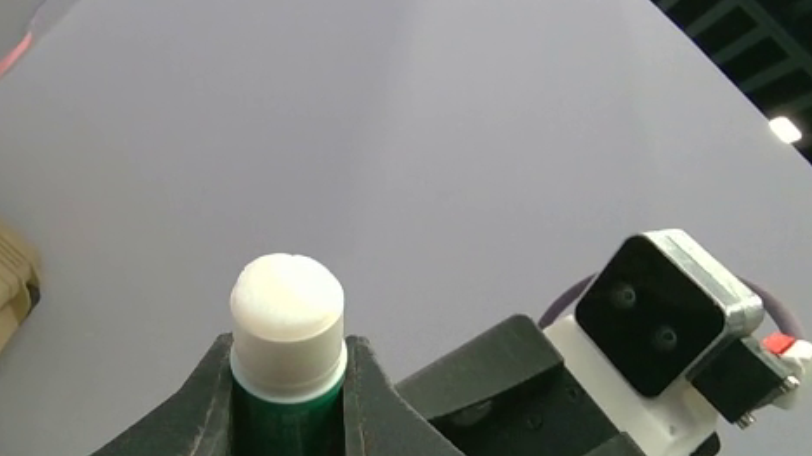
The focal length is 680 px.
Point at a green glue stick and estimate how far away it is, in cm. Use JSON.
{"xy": [285, 299], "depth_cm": 10.5}
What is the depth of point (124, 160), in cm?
83.4
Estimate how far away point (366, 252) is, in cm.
79.8
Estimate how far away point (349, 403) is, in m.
0.103
